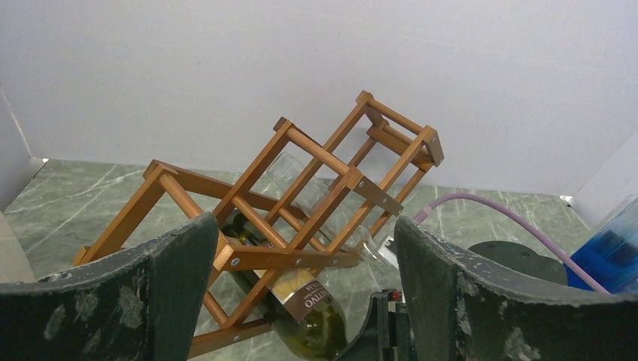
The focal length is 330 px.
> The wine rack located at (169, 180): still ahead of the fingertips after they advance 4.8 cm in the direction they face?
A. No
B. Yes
B
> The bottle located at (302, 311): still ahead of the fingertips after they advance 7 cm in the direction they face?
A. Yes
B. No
B
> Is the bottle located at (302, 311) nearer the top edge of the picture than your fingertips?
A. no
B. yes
A
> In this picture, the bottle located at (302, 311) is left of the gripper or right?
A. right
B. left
B
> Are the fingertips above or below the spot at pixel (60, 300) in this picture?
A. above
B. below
A
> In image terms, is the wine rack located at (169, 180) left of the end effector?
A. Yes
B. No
A
